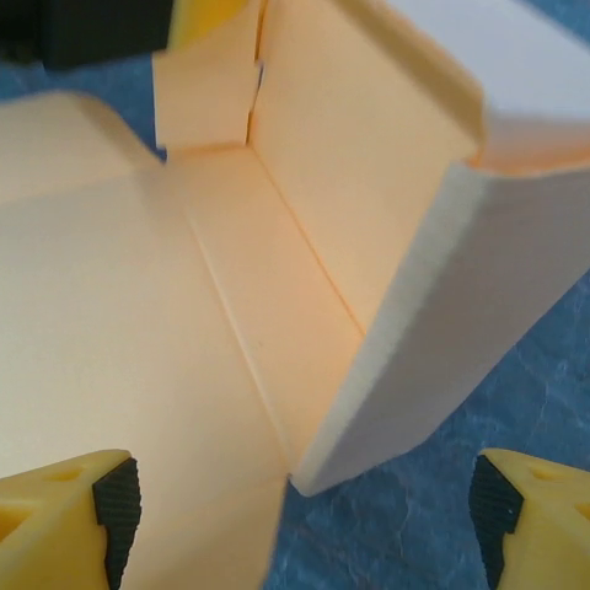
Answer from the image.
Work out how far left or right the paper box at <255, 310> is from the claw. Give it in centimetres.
Just about 1.7 centimetres left.
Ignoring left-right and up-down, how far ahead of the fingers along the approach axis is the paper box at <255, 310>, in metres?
Looks like 0.079 metres.
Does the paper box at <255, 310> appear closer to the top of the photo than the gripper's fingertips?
Yes.
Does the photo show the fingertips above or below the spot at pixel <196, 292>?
In the photo, the fingertips are below the spot at pixel <196, 292>.
